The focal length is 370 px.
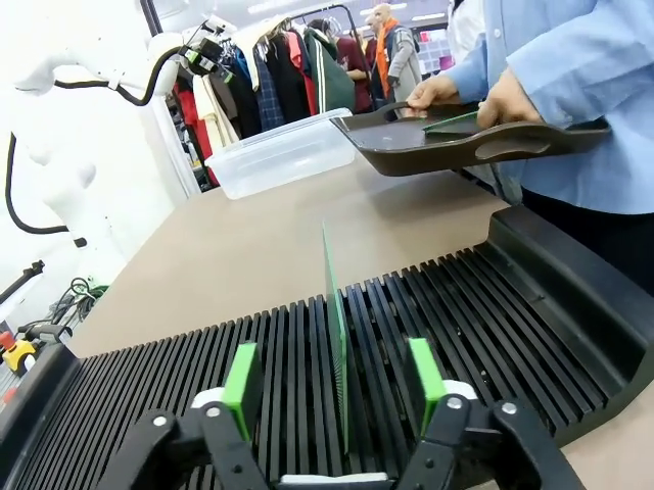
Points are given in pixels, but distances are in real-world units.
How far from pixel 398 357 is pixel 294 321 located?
9.5 centimetres

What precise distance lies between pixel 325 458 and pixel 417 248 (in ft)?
0.807

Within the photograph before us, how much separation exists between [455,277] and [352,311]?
0.269 ft

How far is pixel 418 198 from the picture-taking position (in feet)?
1.571

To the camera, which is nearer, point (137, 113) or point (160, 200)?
point (137, 113)

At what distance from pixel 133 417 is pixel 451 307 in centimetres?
23.6

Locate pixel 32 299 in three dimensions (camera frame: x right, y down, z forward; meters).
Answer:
(-1.023, 0.160, 0.979)

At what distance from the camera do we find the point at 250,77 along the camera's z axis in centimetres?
177.2

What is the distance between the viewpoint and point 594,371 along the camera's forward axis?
0.150m

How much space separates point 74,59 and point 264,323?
0.937 m

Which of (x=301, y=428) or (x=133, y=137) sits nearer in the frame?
(x=301, y=428)

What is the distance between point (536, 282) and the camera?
22.2cm

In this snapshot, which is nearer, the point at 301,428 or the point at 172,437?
the point at 172,437

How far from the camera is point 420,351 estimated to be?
0.131 metres

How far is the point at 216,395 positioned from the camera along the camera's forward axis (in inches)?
4.30

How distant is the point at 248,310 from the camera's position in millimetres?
351

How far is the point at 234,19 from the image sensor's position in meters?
4.774

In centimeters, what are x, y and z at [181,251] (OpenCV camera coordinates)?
(-24.8, -0.3, 59.2)

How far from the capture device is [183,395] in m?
0.231

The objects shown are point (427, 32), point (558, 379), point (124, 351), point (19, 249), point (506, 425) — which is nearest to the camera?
point (506, 425)

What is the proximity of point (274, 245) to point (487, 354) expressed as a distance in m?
0.343

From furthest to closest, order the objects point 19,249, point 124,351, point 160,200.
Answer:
point 160,200, point 19,249, point 124,351

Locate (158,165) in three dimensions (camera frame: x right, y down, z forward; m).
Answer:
(-0.925, -0.479, 1.843)
